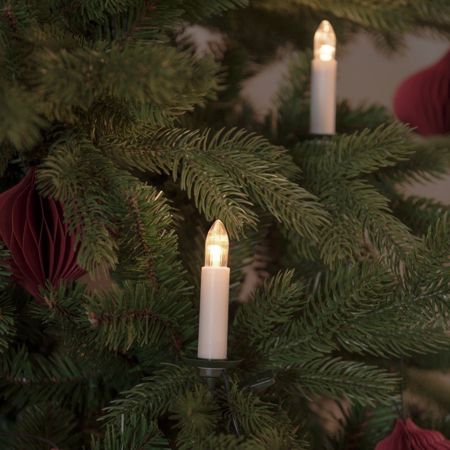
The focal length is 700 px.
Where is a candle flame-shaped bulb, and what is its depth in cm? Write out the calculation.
Pixel: (216, 246)
Opposite edges: (215, 266), (218, 220)
Size in the image = sqrt((218 - 215)^2 + (266 - 220)^2) = 46 px
Actual size ≈ 2.9 cm
Distance from the camera = focal length * actual size / size in the image = 700 * 2.9 / 46 = 44.1 cm
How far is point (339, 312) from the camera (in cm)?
44.1
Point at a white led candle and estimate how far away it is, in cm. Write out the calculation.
Pixel: (214, 296)
Opposite edges: (212, 358), (217, 220)
Size in the image = sqrt((217 - 212)^2 + (358 - 220)^2) = 138 px
Actual size ≈ 8.3 cm
Distance from the camera = focal length * actual size / size in the image = 700 * 8.3 / 138 = 42.1 cm
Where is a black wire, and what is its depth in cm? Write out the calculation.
Pixel: (229, 402)
Opposite edges: (223, 370), (238, 437)
Size in the image = sqrt((238 - 223)^2 + (437 - 370)^2) = 69 px
Actual size ≈ 4.0 cm
Distance from the camera = focal length * actual size / size in the image = 700 * 4.0 / 69 = 40.6 cm
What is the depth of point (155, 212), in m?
0.431
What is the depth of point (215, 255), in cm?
43.0
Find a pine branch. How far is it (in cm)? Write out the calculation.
Pixel: (225, 175)
Opposite edges: (106, 137), (324, 215)
Size in the image = sqrt((324 - 106)^2 + (215 - 137)^2) = 232 px
Actual size ≈ 14.7 cm
Distance from the camera = focal length * actual size / size in the image = 700 * 14.7 / 232 = 44.4 cm
